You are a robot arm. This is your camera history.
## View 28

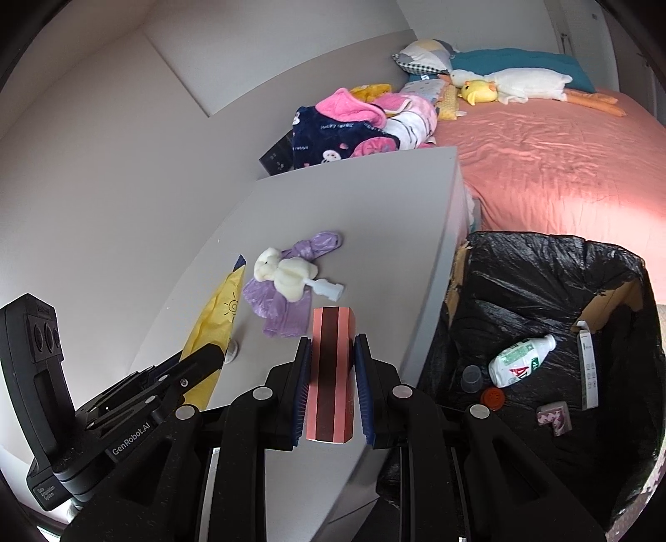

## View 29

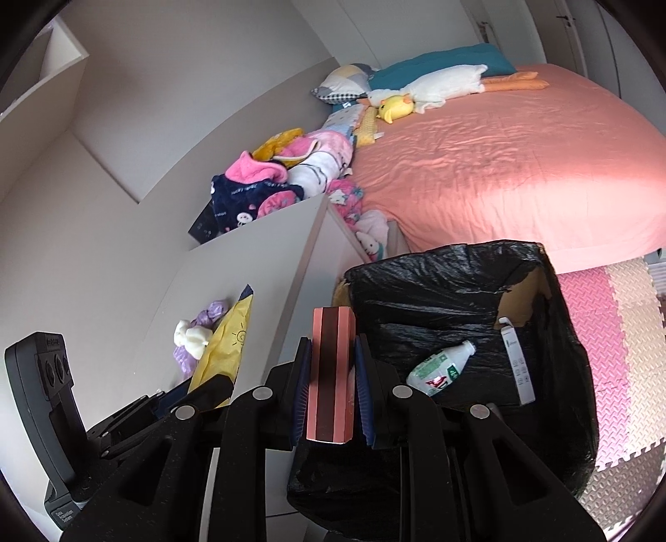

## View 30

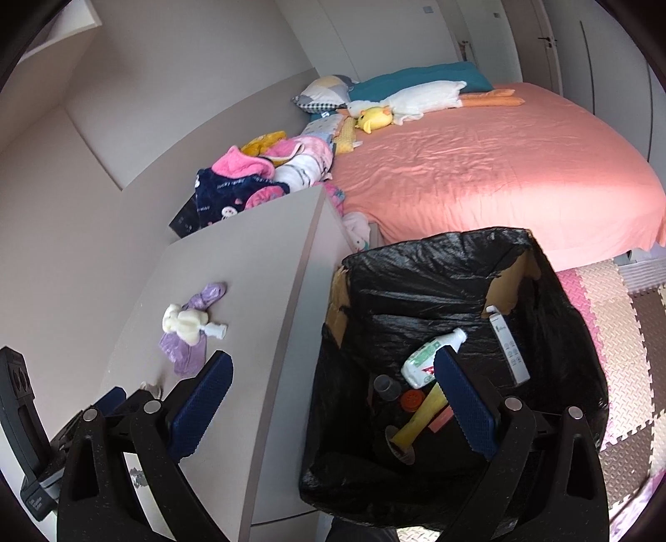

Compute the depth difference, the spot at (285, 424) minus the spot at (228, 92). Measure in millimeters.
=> roughly -631 mm
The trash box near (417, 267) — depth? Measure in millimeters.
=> roughly 392 mm
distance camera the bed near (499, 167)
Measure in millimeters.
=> roughly 694 mm
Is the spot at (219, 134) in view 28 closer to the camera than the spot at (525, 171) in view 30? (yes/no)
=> yes
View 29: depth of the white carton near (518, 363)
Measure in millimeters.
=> roughly 328 mm
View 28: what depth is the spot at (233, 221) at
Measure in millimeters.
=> roughly 519 mm
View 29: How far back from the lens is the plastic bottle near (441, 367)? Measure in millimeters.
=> roughly 399 mm
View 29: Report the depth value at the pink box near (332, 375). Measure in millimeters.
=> roughly 109 mm
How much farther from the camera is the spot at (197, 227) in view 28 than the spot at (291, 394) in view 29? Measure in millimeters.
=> 428 mm
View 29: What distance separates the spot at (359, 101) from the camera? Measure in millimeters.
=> roughly 1374 mm
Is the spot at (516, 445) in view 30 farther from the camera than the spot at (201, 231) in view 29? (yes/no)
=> no
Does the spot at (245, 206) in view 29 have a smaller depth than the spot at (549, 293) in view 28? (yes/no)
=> no
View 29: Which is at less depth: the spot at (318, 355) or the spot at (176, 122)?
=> the spot at (318, 355)
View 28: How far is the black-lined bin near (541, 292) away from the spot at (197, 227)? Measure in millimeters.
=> roughly 692 mm
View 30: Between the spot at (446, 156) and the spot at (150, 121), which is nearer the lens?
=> the spot at (150, 121)
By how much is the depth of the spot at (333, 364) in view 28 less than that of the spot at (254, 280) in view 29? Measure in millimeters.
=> 261 mm
